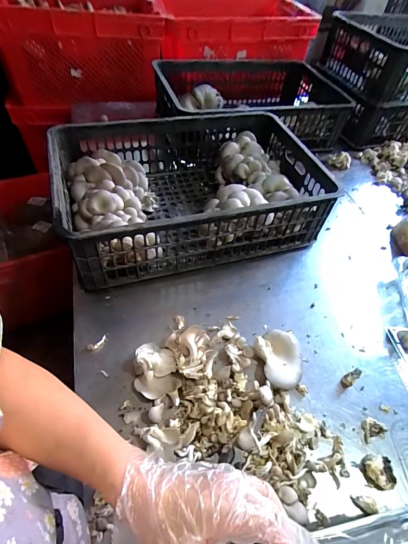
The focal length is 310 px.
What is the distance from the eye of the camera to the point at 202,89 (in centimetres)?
106.4

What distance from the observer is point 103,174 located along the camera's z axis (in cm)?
74.6

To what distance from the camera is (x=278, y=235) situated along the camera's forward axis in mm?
719

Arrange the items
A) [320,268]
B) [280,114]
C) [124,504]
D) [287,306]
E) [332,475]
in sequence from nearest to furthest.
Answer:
[124,504] < [332,475] < [287,306] < [320,268] < [280,114]

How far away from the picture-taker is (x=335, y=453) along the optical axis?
469mm

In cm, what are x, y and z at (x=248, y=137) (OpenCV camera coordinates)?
(12.2, -36.5, 84.7)

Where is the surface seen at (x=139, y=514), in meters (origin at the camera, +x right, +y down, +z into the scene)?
(-0.052, 0.193, 0.238)

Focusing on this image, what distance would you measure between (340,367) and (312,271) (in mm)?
238

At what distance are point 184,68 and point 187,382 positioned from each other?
1.121m

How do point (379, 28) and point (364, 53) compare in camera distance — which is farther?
point (379, 28)

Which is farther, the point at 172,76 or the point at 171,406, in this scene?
the point at 172,76

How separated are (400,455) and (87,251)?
2.113 feet

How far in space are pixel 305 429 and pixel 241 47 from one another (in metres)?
1.273

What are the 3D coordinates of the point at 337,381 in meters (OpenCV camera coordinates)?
(0.247, 0.205, 0.555)

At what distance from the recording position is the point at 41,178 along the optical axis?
3.755 feet

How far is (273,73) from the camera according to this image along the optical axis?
3.734 ft

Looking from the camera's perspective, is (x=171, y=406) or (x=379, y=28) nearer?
(x=171, y=406)

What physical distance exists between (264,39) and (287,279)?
37.14 inches

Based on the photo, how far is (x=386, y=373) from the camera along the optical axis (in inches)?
22.46

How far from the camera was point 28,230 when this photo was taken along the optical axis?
43.80 inches

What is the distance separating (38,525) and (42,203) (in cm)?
119.2

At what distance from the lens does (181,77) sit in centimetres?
115.1

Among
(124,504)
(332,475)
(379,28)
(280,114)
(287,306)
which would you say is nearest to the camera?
(124,504)
